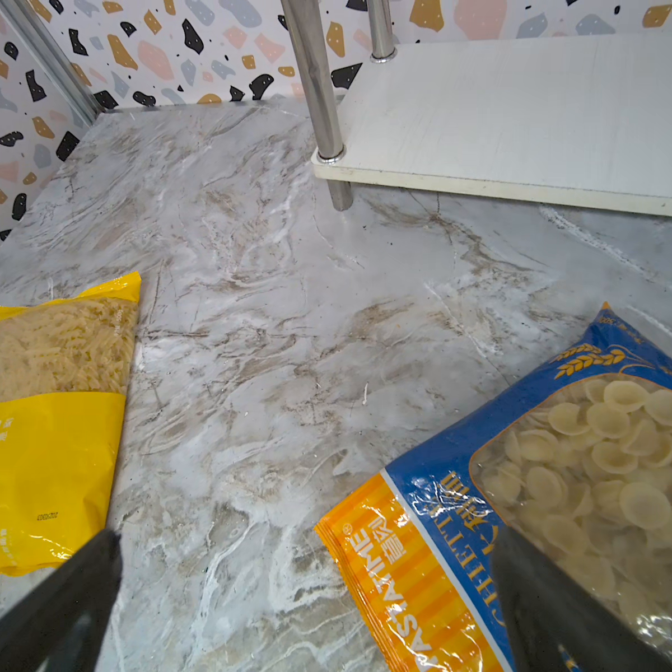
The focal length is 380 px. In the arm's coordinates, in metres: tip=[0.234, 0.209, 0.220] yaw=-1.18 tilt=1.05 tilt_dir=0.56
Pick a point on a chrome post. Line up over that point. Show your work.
Chrome post: pixel (302, 26)
Spot straight below the gripper: (385, 572)
Gap right in the picture ≈ -0.007 m
Gap up in the picture ≈ 0.336 m
Picture right, in the arm's axes = (cos(yaw), sin(yaw)) = (cos(-1.18), sin(-1.18)) = (0.381, -0.925)
Picture up, in the arm's axes = (-sin(yaw), cos(yaw)) = (0.925, 0.381)
Move = gap right × picture right + gap up × picture up = -0.007 × (0.381, -0.925) + 0.336 × (0.925, 0.381) = (0.308, 0.134) m
Target = tip + move = (0.234, 0.209) + (0.308, 0.134) = (0.542, 0.343) m
Distance to move = √(0.308² + 0.134²) = 0.336 m
Already lined up (within 0.02 m)? 0.336 ≥ 0.02, so no
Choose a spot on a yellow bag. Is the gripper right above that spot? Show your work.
Yellow bag: pixel (22, 502)
Spot straight below the gripper: (385, 572)
Gap right in the picture ≈ -0.293 m
Gap up in the picture ≈ 0.051 m
Picture right, in the arm's axes = (cos(yaw), sin(yaw)) = (cos(-1.18), sin(-1.18)) = (0.381, -0.925)
Picture up, in the arm's axes = (-sin(yaw), cos(yaw)) = (0.925, 0.381)
Move = gap right × picture right + gap up × picture up = -0.293 × (0.381, -0.925) + 0.051 × (0.925, 0.381) = (-0.064, 0.290) m
Target = tip + move = (0.234, 0.209) + (-0.064, 0.290) = (0.170, 0.499) m
Distance to move = √((-0.064)² + 0.290²) = 0.297 m
Lined up (within 0.02 m)? 0.297 ≥ 0.02, so no
